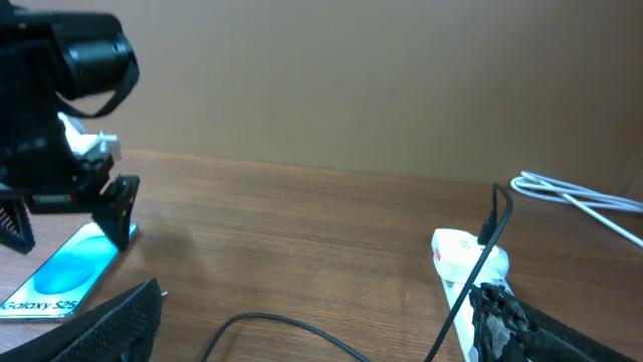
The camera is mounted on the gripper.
If I exchange the positions of the phone at [55, 280] and the socket at [457, 263], which way does the phone at [55, 280] travel in this photo, right or left?
right
Is the x-value of the phone at [55, 280] larger than that of the socket at [457, 263] in the image?
no
